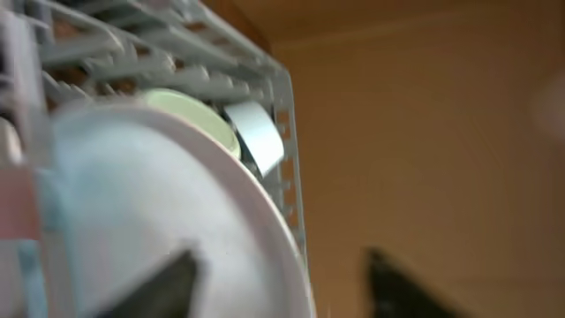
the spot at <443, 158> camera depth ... 0.634 m
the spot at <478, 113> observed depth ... 0.604 m
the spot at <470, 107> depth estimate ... 0.608 m
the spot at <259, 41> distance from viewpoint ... 0.648 m
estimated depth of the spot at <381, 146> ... 0.672 m
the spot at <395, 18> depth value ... 0.622 m
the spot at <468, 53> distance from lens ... 0.598 m
